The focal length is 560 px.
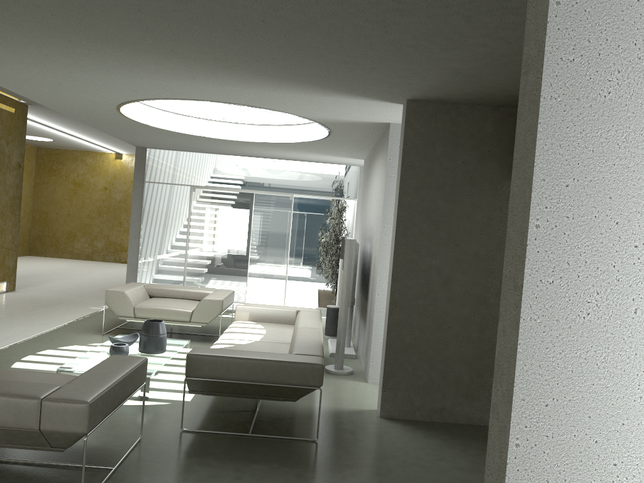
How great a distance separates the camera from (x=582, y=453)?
178 cm

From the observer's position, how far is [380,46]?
3.42m

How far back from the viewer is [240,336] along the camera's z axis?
5546 millimetres

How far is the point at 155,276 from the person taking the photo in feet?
31.9

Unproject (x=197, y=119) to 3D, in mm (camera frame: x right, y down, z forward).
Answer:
(-1704, -1678, 7651)

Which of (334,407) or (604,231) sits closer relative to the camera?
(604,231)

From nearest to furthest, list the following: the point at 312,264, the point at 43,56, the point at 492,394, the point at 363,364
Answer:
the point at 492,394 → the point at 43,56 → the point at 363,364 → the point at 312,264

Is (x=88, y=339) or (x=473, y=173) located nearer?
(x=473, y=173)

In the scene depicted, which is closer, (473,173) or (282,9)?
(282,9)

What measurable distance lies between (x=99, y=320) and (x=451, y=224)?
5460mm

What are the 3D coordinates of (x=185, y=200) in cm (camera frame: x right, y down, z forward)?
(-238, -72, 969)

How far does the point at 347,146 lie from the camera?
24.8 feet

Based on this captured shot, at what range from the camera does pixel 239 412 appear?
459 cm

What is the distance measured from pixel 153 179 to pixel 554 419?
886 centimetres

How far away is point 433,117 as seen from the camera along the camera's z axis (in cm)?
469

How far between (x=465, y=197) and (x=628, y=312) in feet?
9.87

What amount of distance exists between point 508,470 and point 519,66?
2.66m

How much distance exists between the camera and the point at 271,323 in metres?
6.42

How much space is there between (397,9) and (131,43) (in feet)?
6.33

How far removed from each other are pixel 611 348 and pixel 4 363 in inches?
216

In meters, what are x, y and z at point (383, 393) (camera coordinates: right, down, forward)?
(0.53, 1.29, 4.74)

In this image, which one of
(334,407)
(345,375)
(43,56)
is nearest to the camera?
(43,56)

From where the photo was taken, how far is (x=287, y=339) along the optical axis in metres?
5.58
